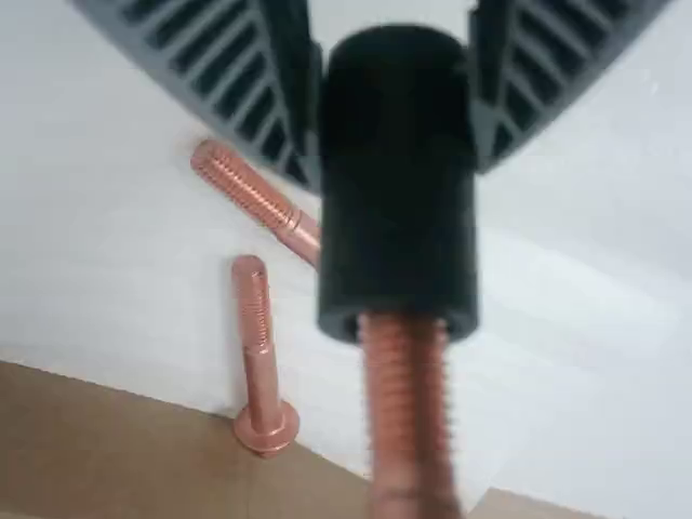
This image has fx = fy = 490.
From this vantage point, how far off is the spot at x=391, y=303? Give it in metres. 0.069 m
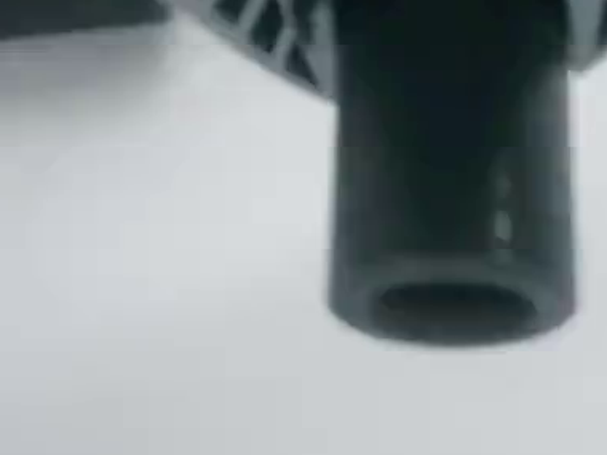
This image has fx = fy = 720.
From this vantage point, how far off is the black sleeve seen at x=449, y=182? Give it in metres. 0.096 m
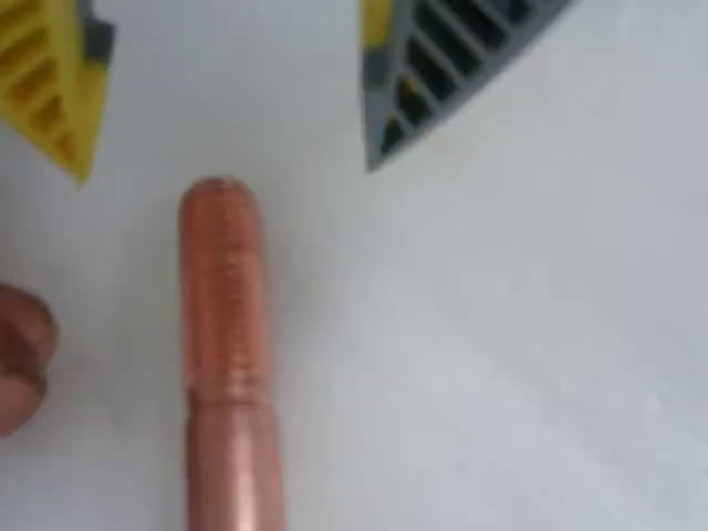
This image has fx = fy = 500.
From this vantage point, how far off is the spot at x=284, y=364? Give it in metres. 0.150 m
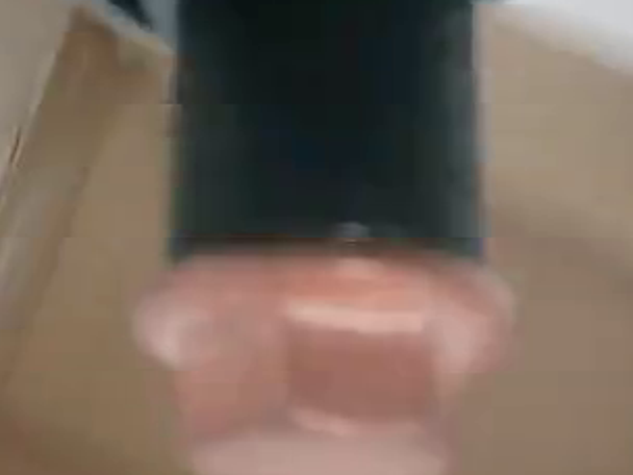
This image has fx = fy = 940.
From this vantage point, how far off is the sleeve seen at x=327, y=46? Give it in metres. 0.078 m
